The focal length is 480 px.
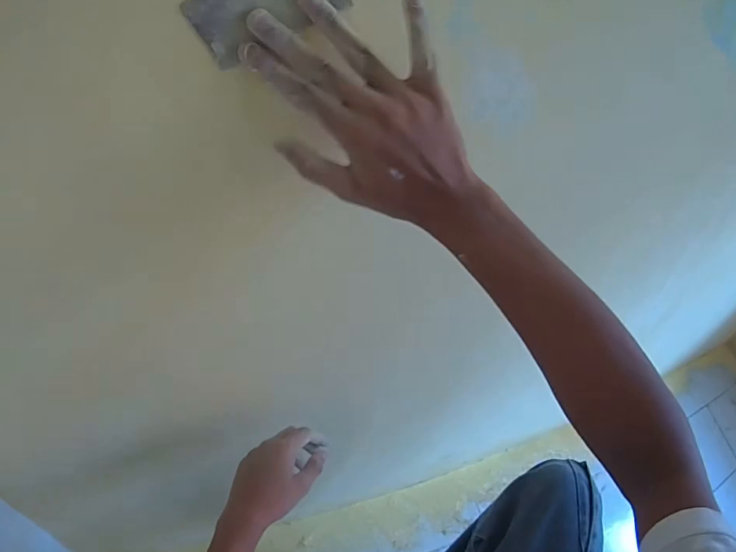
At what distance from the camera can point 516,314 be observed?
1.158ft

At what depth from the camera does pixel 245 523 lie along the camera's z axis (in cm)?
44.7

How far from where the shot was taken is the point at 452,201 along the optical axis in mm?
342

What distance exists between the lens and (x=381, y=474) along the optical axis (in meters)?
1.024

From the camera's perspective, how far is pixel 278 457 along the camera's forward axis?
511 mm

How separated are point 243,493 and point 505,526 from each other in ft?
1.106

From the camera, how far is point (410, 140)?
1.049 feet

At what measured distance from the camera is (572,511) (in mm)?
509

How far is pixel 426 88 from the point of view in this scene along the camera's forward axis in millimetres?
315

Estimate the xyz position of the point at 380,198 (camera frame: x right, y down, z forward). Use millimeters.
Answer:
(10, -56, 344)

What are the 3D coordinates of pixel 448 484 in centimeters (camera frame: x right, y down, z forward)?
(22.5, 53.6, 116.8)

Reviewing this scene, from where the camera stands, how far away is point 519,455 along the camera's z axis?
4.177 feet

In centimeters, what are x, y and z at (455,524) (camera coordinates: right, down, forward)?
(24.2, 62.1, 109.8)

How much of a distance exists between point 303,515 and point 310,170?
93.3 cm
